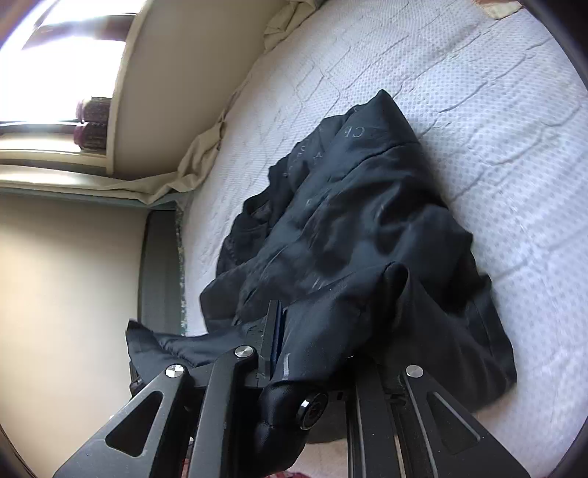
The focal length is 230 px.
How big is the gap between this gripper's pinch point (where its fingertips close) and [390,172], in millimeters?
111

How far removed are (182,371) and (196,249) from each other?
878 mm

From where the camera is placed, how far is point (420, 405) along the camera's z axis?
49 mm

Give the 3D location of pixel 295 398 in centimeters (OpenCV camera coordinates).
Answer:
(0.1, 4.8, 6.4)

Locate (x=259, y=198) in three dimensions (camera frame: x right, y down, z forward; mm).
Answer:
(-58, -99, 408)

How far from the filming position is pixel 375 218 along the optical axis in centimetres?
13.7

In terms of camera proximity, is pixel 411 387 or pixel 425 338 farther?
pixel 425 338

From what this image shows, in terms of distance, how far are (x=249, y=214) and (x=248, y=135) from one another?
0.283 m

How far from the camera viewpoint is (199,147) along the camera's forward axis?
83.2 cm

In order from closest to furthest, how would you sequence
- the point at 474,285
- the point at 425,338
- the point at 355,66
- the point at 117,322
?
1. the point at 425,338
2. the point at 474,285
3. the point at 355,66
4. the point at 117,322

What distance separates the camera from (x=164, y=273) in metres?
1.083

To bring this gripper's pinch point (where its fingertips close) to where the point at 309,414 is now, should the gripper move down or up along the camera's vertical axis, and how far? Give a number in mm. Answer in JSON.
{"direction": "down", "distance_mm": 19}

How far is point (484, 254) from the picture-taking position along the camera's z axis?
0.387 ft

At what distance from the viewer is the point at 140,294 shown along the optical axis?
97.1 cm

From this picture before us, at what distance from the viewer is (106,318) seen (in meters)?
0.818

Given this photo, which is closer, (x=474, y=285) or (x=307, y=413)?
(x=307, y=413)

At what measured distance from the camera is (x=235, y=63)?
626mm

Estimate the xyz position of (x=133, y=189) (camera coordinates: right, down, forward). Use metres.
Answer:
(-0.783, -0.309, 0.901)

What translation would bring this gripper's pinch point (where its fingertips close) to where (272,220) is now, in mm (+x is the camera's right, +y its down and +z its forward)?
(-32, -87, 234)

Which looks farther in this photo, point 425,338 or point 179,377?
point 425,338

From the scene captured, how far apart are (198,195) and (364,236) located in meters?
0.930

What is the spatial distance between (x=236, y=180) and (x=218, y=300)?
0.326 m

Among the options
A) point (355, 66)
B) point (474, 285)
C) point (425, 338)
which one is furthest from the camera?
point (355, 66)

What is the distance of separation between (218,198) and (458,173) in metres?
0.668

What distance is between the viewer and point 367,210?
144 millimetres

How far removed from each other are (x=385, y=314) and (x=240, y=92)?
36.44 inches

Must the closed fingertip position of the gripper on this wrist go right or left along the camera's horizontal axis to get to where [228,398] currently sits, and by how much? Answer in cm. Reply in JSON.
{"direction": "left", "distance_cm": 2.0}
